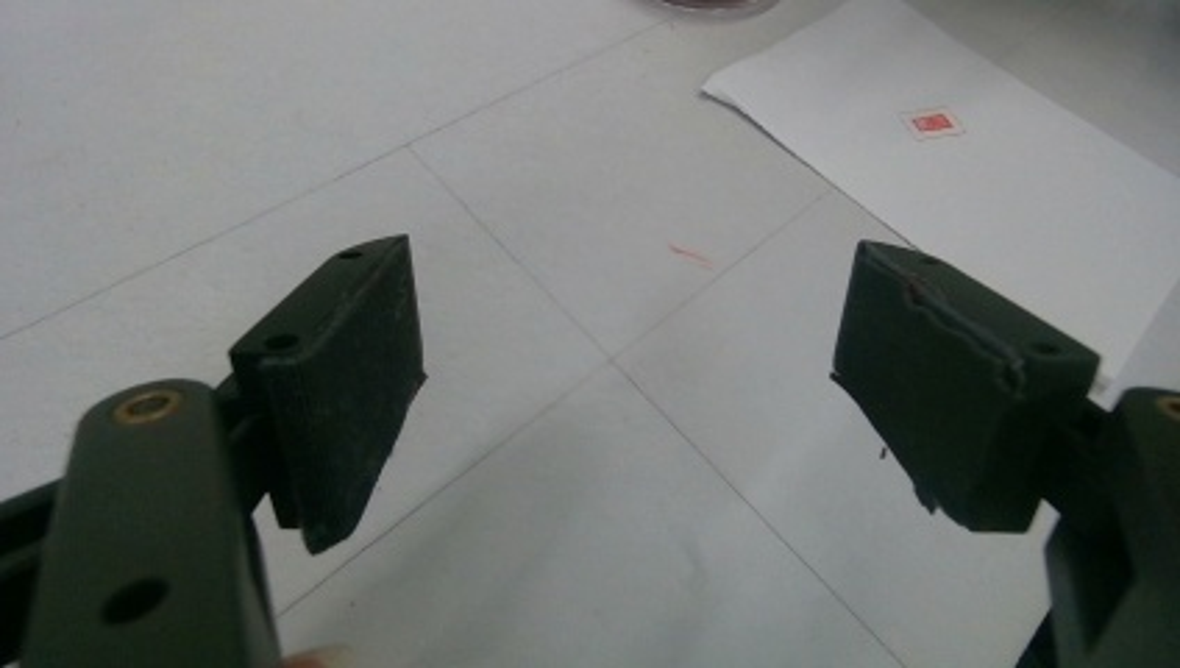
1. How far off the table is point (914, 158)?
0.0 centimetres
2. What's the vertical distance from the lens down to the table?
13.1 centimetres
